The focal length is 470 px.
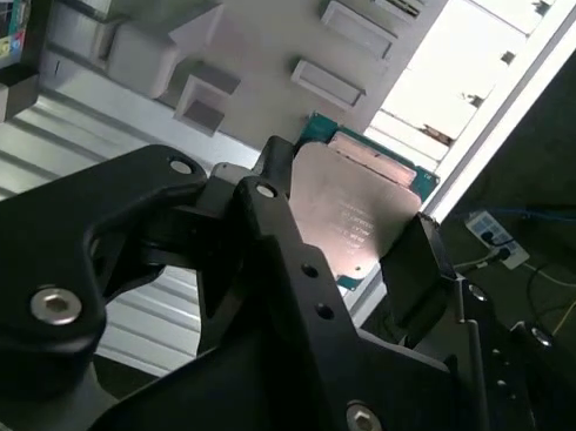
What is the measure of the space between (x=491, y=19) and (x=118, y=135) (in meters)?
0.321

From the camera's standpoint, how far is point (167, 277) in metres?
0.497

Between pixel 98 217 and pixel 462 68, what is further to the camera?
pixel 462 68

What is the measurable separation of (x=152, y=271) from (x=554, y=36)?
0.361 m

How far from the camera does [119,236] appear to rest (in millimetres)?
88

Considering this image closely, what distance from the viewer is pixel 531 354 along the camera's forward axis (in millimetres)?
104

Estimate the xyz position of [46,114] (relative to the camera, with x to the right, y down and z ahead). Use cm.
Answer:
(-20.8, -8.7, 41.2)

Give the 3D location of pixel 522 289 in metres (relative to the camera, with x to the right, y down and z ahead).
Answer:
(0.753, 0.238, 1.444)

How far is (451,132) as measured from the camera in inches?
15.13

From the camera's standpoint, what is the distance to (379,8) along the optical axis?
1.100 ft

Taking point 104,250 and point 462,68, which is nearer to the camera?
point 104,250

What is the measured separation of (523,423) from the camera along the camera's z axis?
76mm

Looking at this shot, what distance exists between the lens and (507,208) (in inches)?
50.74

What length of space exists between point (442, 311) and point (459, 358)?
0.085 feet

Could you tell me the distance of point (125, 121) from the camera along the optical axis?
1.341 feet

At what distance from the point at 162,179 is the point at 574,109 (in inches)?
52.03

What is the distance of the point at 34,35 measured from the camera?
36.0cm

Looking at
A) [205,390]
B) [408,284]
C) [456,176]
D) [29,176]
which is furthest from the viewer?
[29,176]

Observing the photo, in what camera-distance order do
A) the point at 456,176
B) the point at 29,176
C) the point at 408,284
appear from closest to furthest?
the point at 408,284 < the point at 456,176 < the point at 29,176

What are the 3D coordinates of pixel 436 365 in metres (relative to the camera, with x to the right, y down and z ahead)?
(0.030, 0.030, 0.092)

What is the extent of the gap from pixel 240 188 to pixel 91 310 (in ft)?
0.169

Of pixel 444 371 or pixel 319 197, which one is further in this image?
pixel 319 197

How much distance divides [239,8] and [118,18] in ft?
0.307
